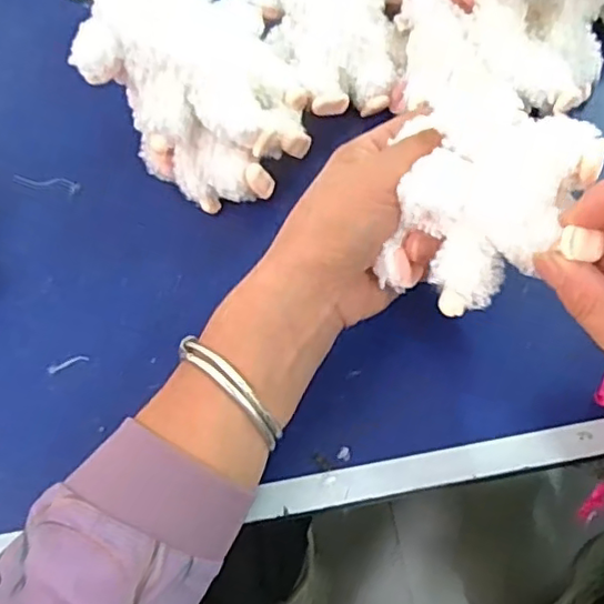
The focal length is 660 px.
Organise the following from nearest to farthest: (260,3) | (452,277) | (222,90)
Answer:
(452,277), (222,90), (260,3)

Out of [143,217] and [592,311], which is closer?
[592,311]

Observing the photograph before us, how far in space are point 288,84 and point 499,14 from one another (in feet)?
0.434

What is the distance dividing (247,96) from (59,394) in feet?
0.685

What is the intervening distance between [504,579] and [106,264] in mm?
655

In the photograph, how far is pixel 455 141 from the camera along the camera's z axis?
30.5cm

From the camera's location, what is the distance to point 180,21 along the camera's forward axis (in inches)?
16.12

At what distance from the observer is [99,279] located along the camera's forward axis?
1.440 feet

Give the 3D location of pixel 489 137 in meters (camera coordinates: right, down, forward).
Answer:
(0.086, -0.074, 0.298)

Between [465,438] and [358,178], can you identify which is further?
[465,438]

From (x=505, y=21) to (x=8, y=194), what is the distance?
1.102 feet

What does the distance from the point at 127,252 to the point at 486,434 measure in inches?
9.89

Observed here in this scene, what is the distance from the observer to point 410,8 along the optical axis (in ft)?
1.410

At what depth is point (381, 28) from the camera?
0.437 m

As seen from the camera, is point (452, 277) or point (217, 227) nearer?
point (452, 277)

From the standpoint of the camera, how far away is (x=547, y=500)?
82.8cm

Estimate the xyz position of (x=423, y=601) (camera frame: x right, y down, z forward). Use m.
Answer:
(0.157, 0.387, 0.807)

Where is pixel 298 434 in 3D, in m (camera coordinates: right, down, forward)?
(0.000, 0.075, 0.370)

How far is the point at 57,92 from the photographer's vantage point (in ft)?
1.695

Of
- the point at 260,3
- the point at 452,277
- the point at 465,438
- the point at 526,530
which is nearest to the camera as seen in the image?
the point at 452,277

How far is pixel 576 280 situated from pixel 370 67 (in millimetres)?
232

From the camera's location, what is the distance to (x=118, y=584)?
11.83 inches

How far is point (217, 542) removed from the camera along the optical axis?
0.340 m
